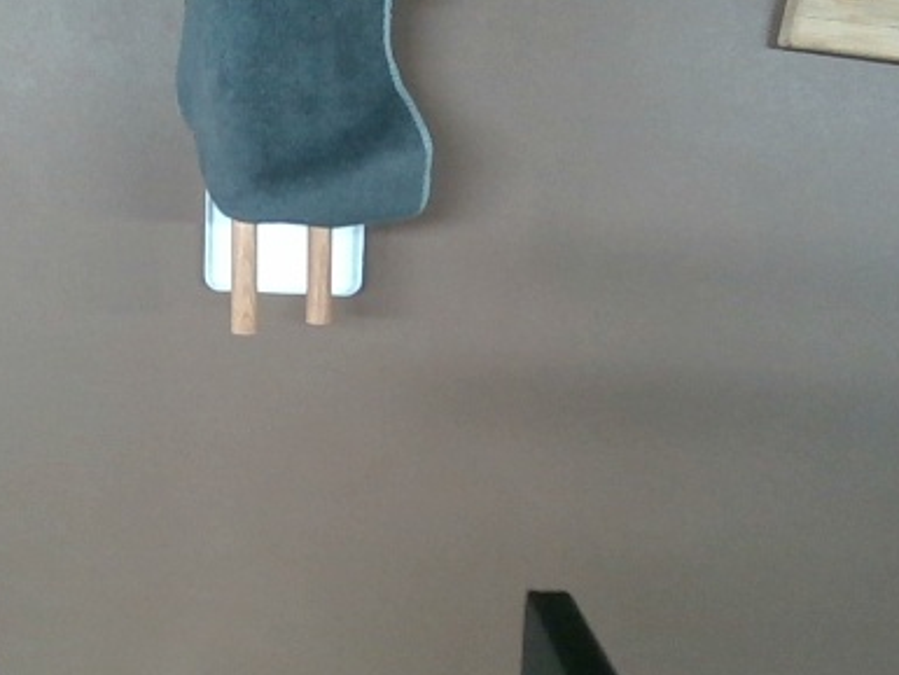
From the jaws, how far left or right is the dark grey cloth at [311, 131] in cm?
right 0.8 cm
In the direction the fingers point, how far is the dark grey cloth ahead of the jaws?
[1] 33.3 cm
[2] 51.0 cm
[1] 33.3 cm
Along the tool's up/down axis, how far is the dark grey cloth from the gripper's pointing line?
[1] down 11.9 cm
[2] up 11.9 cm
[2] up 11.9 cm
